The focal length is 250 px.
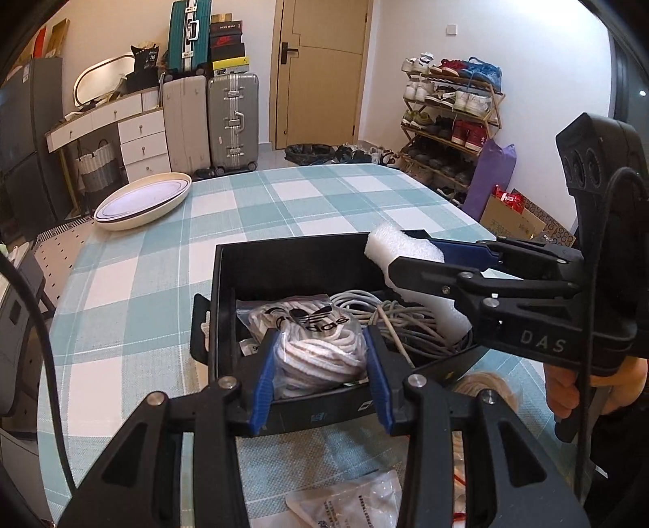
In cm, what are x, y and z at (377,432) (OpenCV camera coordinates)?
(3.9, 11.5, 14.7)

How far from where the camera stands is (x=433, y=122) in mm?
1323

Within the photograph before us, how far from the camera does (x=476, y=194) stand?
112.8cm

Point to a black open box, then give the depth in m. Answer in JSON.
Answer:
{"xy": [259, 260], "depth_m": 0.183}

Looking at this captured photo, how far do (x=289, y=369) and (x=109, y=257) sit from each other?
326 mm

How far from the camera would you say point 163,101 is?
42.17 inches

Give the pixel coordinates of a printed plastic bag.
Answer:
(353,504)

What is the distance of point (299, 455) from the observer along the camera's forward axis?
0.131 meters

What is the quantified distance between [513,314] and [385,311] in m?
0.106

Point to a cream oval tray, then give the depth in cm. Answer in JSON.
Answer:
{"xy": [142, 200], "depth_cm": 36.1}

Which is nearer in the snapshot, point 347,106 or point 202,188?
point 202,188

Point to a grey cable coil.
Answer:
(406, 320)

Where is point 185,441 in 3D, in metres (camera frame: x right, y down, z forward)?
(-0.097, 0.120, 0.125)

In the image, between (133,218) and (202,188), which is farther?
(202,188)

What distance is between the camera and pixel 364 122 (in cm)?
222.1

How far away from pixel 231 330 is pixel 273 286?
0.051 meters

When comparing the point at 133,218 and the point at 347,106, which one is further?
the point at 347,106

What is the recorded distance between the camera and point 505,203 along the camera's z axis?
36.96 inches

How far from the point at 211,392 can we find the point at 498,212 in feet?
4.353

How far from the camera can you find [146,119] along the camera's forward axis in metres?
1.094

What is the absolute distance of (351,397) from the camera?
115 millimetres
